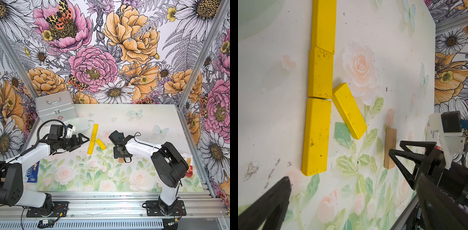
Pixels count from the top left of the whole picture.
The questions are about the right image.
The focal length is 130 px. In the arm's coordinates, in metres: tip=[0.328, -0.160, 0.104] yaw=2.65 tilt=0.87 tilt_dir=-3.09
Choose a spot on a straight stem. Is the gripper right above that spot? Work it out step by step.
Straight stem: pixel (320, 72)
Spot straight below the gripper: (305, 154)
Offset right in the picture: about 0.022 m
Offset up in the picture: about 0.094 m
Picture right, in the arm's axes = (cos(yaw), sin(yaw)) = (cos(2.65), sin(2.65)) = (-0.882, 0.472)
Picture up, in the arm's axes = (-sin(yaw), cos(yaw)) = (-0.472, -0.882)
Move = offset right * picture right + offset up * picture up = 0.022 * (-0.882, 0.472) + 0.094 * (-0.472, -0.882) = (-0.064, -0.073) m
Target = tip + move = (0.328, -0.160) + (-0.064, -0.073) = (0.264, -0.233) m
Length of the move = sqrt((-0.064)^2 + (-0.073)^2) = 0.097 m
Lined up (within 0.02 m)? 0.097 >= 0.02, so no
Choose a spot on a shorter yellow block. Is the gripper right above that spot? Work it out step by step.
Shorter yellow block: pixel (349, 110)
Spot straight below the gripper: (305, 154)
Offset right in the picture: about 0.071 m
Offset up in the picture: about 0.045 m
Picture right, in the arm's axes = (cos(yaw), sin(yaw)) = (cos(2.65), sin(2.65)) = (-0.882, 0.472)
Picture up, in the arm's axes = (-sin(yaw), cos(yaw)) = (-0.472, -0.882)
Move = offset right * picture right + offset up * picture up = 0.071 * (-0.882, 0.472) + 0.045 * (-0.472, -0.882) = (-0.084, -0.006) m
Target = tip + move = (0.328, -0.160) + (-0.084, -0.006) = (0.244, -0.166) m
Length of the move = sqrt((-0.084)^2 + (-0.006)^2) = 0.084 m
Lined up (within 0.02 m)? 0.084 >= 0.02, so no
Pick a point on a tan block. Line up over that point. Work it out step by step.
Tan block: pixel (390, 147)
Spot straight below the gripper: (305, 154)
Offset right in the picture: about 0.205 m
Offset up in the picture: about -0.041 m (measured in the arm's xy plane; from this camera angle, the point appears above the landing spot)
Picture right, in the arm's axes = (cos(yaw), sin(yaw)) = (cos(2.65), sin(2.65)) = (-0.882, 0.472)
Picture up, in the arm's axes = (-sin(yaw), cos(yaw)) = (-0.472, -0.882)
Move = offset right * picture right + offset up * picture up = 0.205 * (-0.882, 0.472) + (-0.041) * (-0.472, -0.882) = (-0.161, 0.133) m
Target = tip + move = (0.328, -0.160) + (-0.161, 0.133) = (0.167, -0.027) m
Length of the move = sqrt((-0.161)^2 + 0.133^2) = 0.209 m
Lined up before moving (within 0.02 m)? 0.209 >= 0.02, so no
